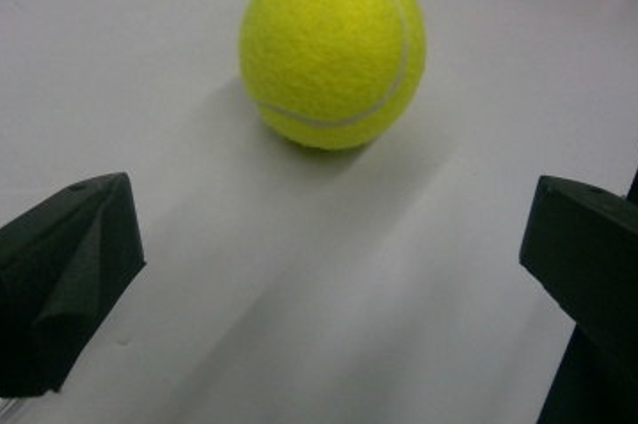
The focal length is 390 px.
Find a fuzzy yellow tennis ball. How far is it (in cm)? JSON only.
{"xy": [333, 50], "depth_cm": 11.0}
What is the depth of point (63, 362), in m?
0.063
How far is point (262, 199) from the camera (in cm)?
14.7
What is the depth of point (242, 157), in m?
0.157
